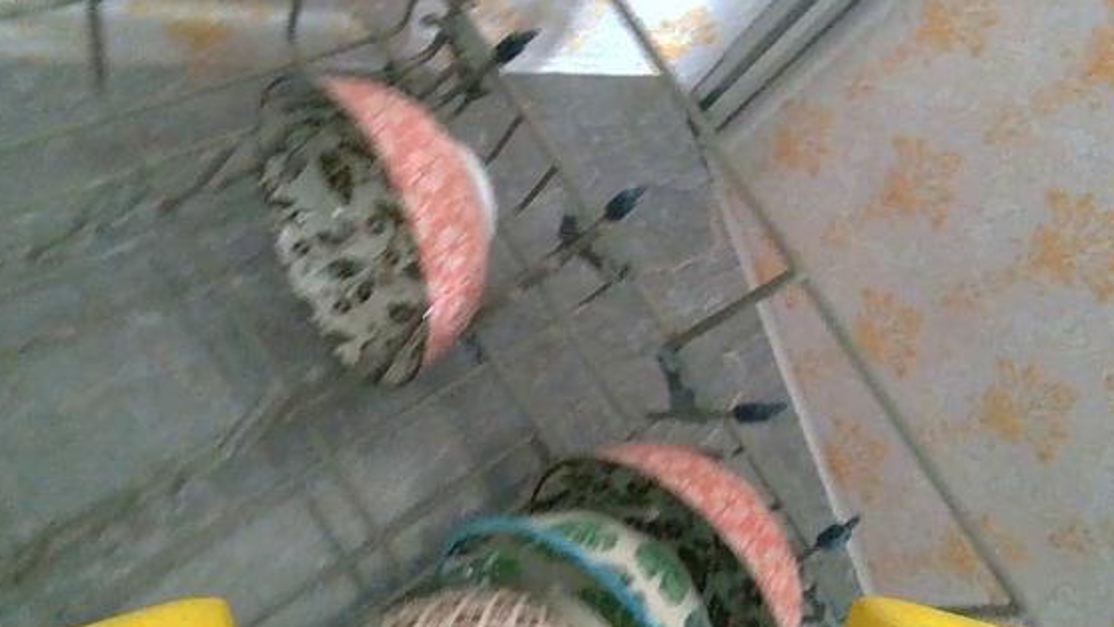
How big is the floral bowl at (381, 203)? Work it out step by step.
True span ~ 10.8 cm
Edge pixels: (289, 74), (457, 335)
Span in the image = sqrt((457 - 289)**2 + (335 - 74)**2) = 310 px
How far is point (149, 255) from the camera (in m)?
0.350
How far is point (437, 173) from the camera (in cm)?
25.3
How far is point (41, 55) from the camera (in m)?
0.357
